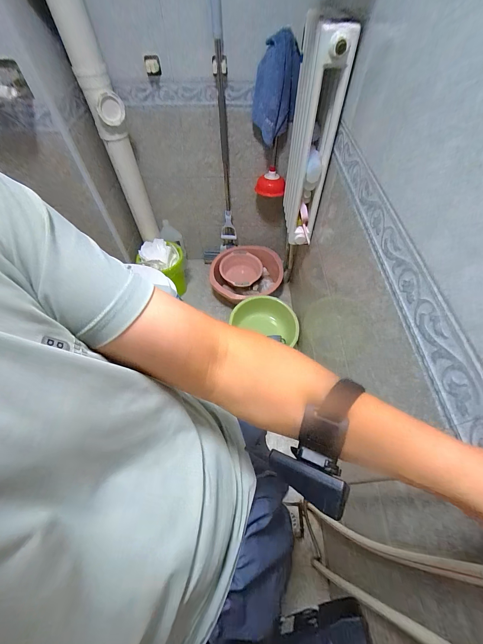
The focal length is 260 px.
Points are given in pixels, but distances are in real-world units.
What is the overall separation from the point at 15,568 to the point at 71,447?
5.6 centimetres

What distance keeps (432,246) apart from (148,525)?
52.0 centimetres

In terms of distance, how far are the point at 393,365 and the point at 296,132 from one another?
1102 millimetres

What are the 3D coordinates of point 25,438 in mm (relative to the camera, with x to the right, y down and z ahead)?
(-118, 64, 142)

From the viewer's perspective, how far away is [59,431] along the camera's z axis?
15.5 centimetres

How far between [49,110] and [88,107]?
6.83 inches

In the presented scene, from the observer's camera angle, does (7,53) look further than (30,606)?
Yes

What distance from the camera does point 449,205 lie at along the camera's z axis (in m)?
0.384

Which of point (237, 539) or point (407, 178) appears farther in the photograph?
point (407, 178)

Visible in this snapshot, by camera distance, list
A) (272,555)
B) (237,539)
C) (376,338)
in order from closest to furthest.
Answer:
(237,539) → (272,555) → (376,338)

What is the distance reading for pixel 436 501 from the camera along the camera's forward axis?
39.8 centimetres

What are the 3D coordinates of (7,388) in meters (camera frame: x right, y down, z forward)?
(-0.123, 0.035, 0.136)

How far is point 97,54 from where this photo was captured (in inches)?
42.21

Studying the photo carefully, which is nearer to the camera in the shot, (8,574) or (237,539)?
(8,574)

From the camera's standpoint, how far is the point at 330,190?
0.964 metres

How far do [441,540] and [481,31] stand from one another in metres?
0.707

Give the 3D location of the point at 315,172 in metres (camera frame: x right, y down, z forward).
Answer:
(0.292, -0.592, 1.021)

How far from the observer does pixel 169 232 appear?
5.286 feet

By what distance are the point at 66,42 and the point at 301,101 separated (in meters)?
0.909

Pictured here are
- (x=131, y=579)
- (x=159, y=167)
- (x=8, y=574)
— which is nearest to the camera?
(x=8, y=574)

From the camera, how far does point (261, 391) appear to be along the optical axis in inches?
9.00

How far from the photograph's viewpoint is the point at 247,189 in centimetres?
159.3

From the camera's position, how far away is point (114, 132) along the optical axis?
1.201m
